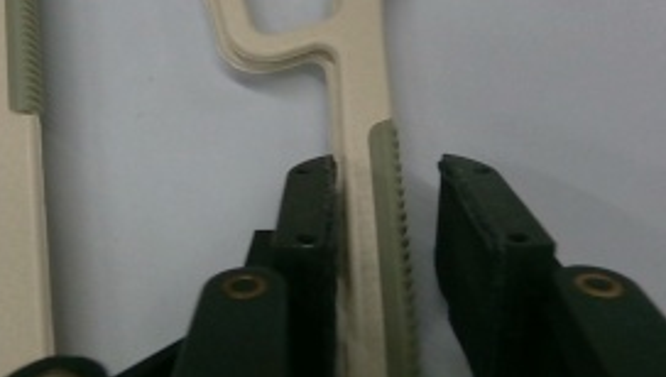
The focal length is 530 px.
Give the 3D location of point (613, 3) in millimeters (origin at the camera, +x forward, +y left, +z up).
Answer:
(124, -67, 44)

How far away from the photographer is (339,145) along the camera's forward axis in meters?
0.096

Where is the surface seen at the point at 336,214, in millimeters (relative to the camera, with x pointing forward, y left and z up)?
(89, -1, -4)

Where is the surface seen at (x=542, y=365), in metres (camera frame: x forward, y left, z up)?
(0.068, -0.027, -0.022)

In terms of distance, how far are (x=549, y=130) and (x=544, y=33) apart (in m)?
0.026

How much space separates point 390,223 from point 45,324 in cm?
6.0

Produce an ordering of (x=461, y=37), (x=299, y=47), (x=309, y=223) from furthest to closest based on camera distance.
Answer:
(x=461, y=37), (x=299, y=47), (x=309, y=223)

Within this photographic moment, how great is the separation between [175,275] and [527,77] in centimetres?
8.9

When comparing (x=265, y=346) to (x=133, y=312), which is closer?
(x=265, y=346)

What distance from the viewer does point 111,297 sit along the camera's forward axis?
0.326 feet

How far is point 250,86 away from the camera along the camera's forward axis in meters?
0.125

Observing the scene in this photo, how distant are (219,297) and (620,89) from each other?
0.100 metres

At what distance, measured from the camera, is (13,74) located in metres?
0.107

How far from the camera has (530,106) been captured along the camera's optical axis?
117mm

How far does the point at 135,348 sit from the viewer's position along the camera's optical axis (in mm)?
91

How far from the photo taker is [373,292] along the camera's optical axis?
8.5cm

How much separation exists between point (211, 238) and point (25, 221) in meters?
0.035

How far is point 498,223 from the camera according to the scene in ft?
0.232

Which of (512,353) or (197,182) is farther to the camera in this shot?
(197,182)

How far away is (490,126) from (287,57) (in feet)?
0.154

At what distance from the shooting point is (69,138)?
0.122 meters

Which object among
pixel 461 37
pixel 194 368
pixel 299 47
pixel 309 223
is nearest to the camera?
pixel 194 368

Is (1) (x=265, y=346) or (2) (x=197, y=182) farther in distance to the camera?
(2) (x=197, y=182)
